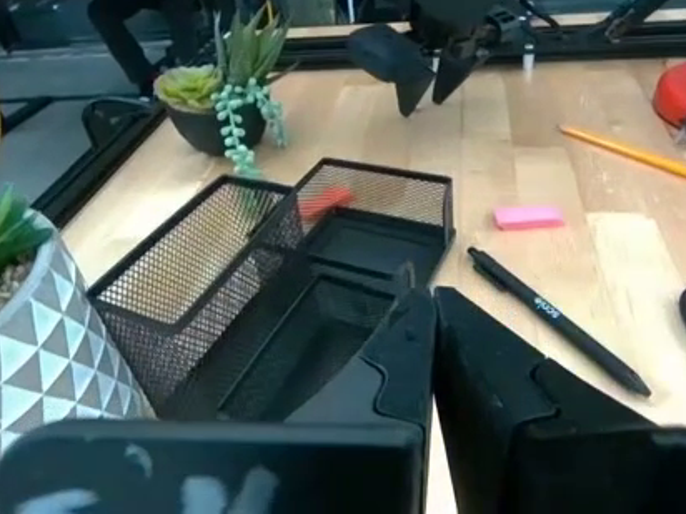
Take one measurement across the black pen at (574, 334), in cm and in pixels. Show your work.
Real size: about 14.0 cm
Edges: (468, 251), (650, 394)
Apparent size = sqrt((650 - 468)^2 + (394 - 251)^2) = 231 px
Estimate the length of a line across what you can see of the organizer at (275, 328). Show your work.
Real size: about 21.2 cm
Edges: (146, 390), (400, 170)
Apparent size = sqrt((400 - 146)^2 + (390 - 170)^2) = 336 px
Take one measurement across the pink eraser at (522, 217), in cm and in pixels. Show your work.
Real size: about 4.9 cm
Edges: (495, 219), (562, 215)
Apparent size = sqrt((562 - 495)^2 + (219 - 215)^2) = 67 px
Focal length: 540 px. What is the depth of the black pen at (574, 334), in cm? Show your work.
Distance from the camera = focal length * real size / apparent size = 540 * 14.0 / 231 = 32.7 cm
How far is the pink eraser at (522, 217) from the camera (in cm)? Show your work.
Distance from the camera = focal length * real size / apparent size = 540 * 4.9 / 67 = 39.5 cm
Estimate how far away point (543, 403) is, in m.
0.06
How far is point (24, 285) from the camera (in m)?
0.21
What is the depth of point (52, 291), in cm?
21.3
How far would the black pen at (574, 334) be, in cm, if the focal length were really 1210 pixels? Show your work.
Distance from the camera = focal length * real size / apparent size = 1210 * 14.0 / 231 = 73.3 cm
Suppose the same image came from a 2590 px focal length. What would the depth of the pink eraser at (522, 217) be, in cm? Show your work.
Distance from the camera = focal length * real size / apparent size = 2590 * 4.9 / 67 = 189.4 cm
